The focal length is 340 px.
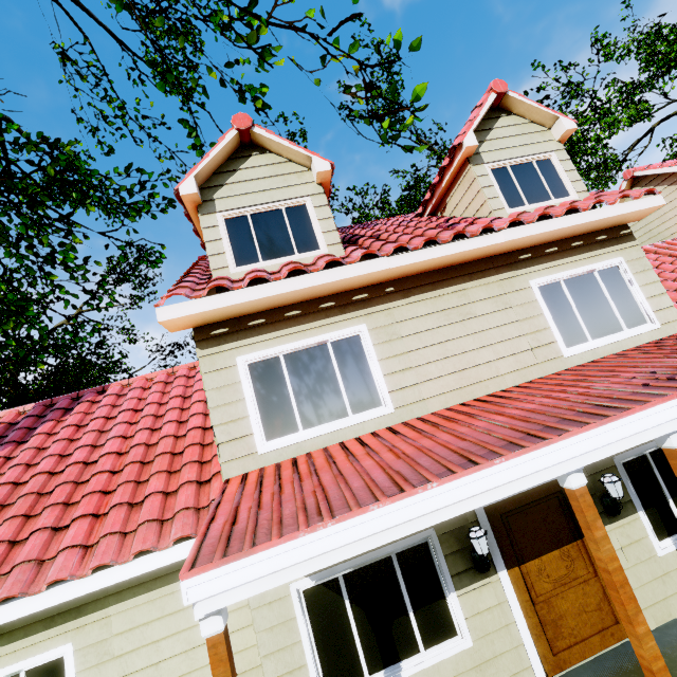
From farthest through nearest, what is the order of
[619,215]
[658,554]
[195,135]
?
[195,135] → [619,215] → [658,554]

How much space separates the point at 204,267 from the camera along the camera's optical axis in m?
6.88

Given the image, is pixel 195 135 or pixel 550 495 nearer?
pixel 550 495

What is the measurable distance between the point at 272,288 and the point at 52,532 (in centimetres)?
477

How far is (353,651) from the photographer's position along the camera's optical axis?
4152mm

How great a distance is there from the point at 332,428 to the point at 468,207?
201 inches

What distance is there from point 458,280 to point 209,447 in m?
5.19

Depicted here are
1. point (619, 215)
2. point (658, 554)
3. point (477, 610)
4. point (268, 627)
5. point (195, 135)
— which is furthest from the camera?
point (195, 135)

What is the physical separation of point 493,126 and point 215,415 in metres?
7.37

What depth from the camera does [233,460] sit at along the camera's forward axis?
4543 millimetres

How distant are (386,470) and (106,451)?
5493mm

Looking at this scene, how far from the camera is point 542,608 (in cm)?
452

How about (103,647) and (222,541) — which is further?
(103,647)

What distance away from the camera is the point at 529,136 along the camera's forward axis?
6734 millimetres

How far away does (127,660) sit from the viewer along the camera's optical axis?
4.55 metres

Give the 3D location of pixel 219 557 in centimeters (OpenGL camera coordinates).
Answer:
(-88, -163, -251)

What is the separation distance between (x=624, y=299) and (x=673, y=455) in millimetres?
3675

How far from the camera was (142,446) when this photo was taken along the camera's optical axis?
6.15 metres

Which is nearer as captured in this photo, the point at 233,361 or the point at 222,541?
the point at 222,541

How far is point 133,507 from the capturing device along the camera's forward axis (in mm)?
5133

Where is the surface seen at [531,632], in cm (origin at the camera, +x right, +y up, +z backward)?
(252, -383, -442)

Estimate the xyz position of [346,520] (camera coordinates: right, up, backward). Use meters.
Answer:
(0.06, -1.43, -2.65)

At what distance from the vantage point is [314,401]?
4922 mm
